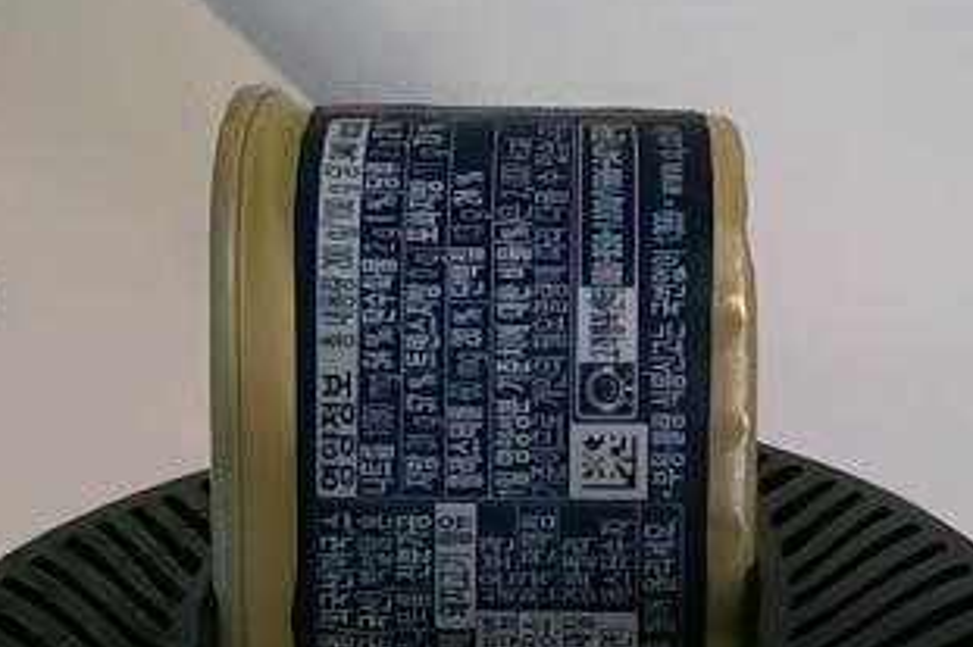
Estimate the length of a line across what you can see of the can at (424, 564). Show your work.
Real span ≈ 4.7 cm
Opposite edges: (214, 564), (752, 564)
Span in the image = 752 - 214 = 538 px
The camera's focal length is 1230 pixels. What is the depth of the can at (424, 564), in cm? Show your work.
Distance = focal length · real span / span in the image = 1230 · 4.7 / 538 = 10.7 cm
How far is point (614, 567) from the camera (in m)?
0.106
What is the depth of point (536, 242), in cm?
10.6
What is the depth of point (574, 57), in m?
0.713
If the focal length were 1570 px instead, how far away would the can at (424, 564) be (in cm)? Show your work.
Distance = focal length · real span / span in the image = 1570 · 4.7 / 538 = 13.7 cm
